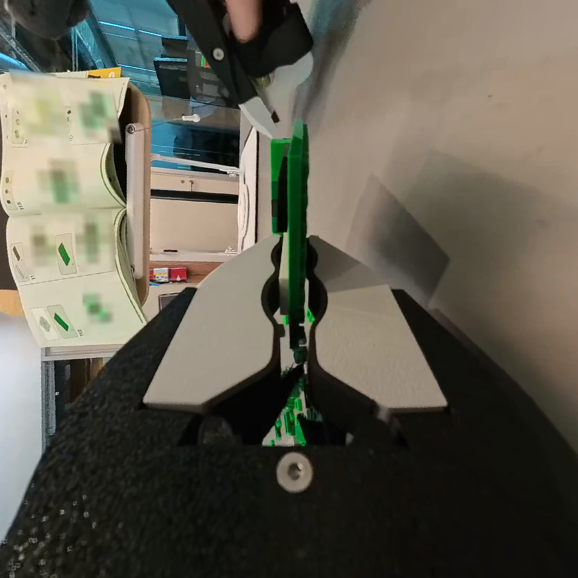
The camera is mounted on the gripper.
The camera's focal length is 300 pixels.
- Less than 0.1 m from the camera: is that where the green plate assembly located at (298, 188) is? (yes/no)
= Yes
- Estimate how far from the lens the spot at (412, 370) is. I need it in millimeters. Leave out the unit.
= 72
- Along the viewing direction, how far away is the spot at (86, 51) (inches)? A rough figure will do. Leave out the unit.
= 182
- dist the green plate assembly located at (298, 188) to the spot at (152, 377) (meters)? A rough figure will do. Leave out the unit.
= 0.06
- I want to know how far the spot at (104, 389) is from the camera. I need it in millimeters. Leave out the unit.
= 69
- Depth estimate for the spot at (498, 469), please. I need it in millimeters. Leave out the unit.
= 57
